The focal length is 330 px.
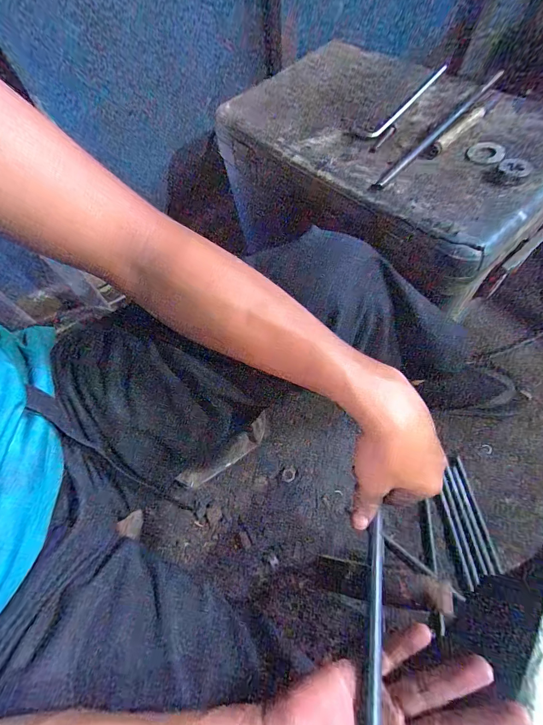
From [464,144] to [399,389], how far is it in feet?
1.263

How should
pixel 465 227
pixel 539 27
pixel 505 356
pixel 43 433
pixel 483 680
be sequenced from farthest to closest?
pixel 505 356 > pixel 539 27 > pixel 465 227 > pixel 43 433 > pixel 483 680

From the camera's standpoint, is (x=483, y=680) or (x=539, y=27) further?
(x=539, y=27)

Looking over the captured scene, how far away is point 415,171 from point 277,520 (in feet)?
1.931

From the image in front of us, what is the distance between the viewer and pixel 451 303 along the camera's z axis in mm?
434

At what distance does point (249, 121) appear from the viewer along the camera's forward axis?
20.27 inches

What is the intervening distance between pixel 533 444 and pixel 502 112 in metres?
0.554

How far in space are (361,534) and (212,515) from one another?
0.872 feet

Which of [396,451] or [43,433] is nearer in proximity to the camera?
[396,451]

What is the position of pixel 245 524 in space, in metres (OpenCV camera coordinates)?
(-0.048, 0.295, 0.608)

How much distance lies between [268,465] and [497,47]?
0.710m

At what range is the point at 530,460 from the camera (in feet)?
2.037

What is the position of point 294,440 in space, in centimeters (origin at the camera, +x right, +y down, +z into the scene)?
(4.5, 15.3, 65.5)

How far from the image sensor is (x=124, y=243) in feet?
0.763

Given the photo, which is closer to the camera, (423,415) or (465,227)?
(423,415)

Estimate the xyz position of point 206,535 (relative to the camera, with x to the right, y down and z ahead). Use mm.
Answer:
(-117, 309, 595)

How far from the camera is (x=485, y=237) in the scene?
36.3cm

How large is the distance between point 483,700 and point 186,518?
1.626 ft

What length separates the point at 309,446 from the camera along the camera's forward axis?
646 mm

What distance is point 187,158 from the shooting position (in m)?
0.571

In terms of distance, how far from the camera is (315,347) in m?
0.244

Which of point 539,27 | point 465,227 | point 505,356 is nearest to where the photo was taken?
point 465,227

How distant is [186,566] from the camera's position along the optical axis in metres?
0.564
